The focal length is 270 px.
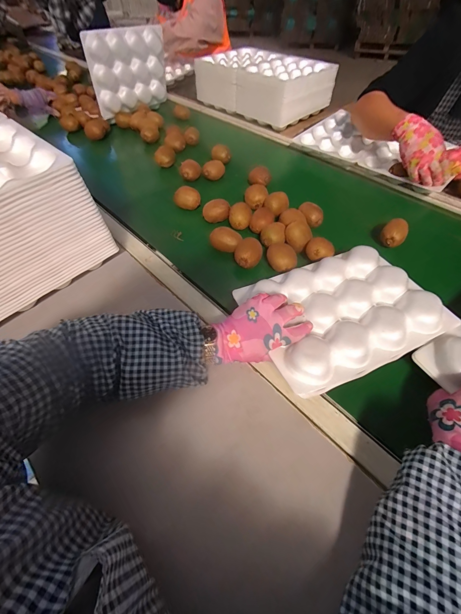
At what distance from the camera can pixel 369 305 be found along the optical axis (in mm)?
420

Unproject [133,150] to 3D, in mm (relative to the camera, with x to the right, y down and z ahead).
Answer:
(-397, -641, 1085)

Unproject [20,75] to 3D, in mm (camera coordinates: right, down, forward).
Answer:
(-1052, -1159, 1328)

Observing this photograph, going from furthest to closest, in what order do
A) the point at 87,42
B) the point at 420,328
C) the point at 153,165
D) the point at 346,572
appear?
the point at 153,165
the point at 87,42
the point at 420,328
the point at 346,572

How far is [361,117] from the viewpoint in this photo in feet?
2.541

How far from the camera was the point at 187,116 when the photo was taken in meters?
1.058

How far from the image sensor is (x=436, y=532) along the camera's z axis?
0.232 m

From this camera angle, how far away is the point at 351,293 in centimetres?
43.6

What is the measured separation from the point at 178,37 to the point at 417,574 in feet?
5.948

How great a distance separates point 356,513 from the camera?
294 millimetres

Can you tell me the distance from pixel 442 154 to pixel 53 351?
2.811 feet

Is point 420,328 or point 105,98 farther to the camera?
point 105,98

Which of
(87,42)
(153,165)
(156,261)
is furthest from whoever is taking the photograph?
(153,165)

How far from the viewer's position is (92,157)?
1.086 meters

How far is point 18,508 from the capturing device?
0.201 m

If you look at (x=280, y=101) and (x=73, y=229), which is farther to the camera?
(x=280, y=101)

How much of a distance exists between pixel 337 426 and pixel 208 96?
4.102 ft

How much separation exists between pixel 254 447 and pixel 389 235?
494 mm

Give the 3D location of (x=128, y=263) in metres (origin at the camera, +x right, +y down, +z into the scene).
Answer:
(-0.209, -0.089, 0.546)

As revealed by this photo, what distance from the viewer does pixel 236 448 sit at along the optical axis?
337 millimetres

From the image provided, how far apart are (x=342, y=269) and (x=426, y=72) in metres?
0.734

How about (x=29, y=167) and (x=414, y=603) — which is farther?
(x=29, y=167)

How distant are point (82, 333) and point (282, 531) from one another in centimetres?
31.9
